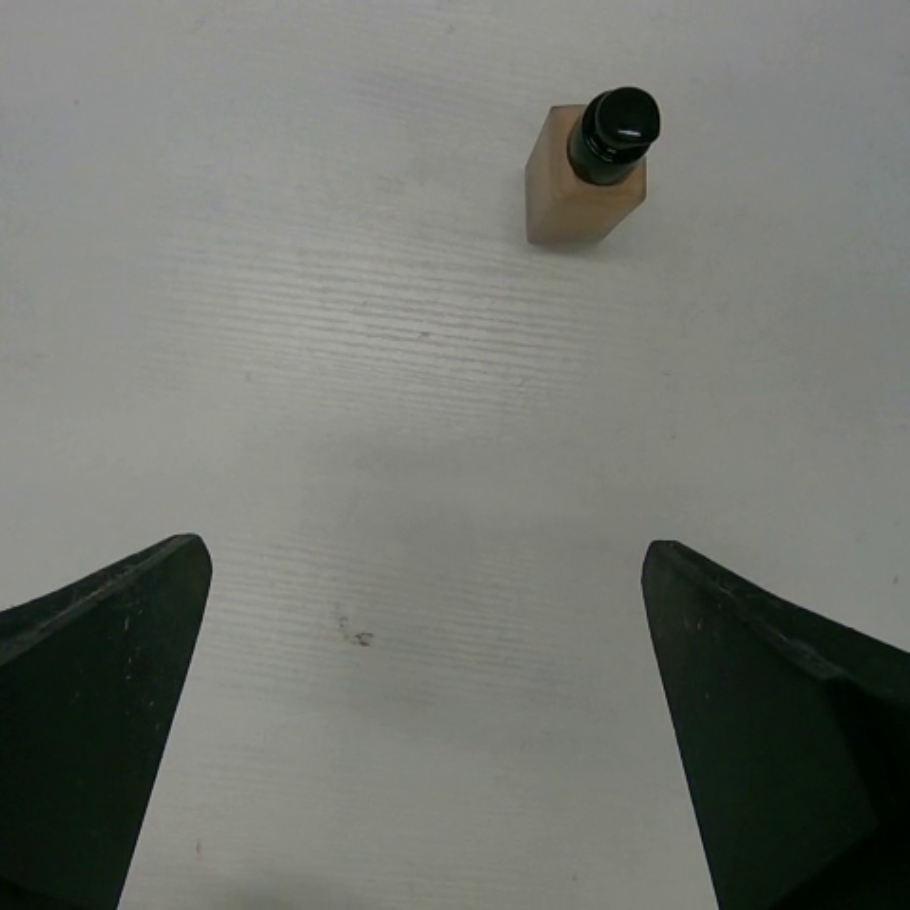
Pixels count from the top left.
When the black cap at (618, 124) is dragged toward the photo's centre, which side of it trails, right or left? right
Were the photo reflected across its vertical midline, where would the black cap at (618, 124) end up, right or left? left
